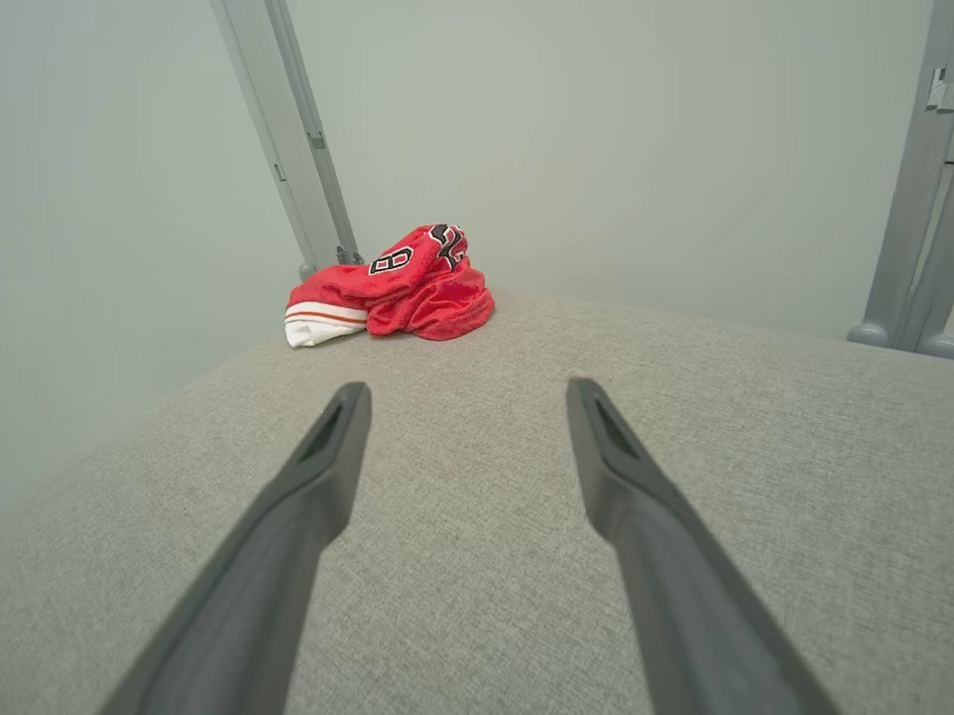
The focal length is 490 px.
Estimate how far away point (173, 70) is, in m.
0.843
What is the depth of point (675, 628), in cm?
6.1
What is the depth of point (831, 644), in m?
0.168
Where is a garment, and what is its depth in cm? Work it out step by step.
Pixel: (416, 294)
Endpoints: (292, 345), (471, 267)
Size in pixels = √((471 − 292)² + (345 − 267)²) = 195 px
Actual size ≈ 18.7 cm
Distance from the camera = focal length × actual size ÷ size in pixels = 490 × 18.7 ÷ 195 = 47.0 cm
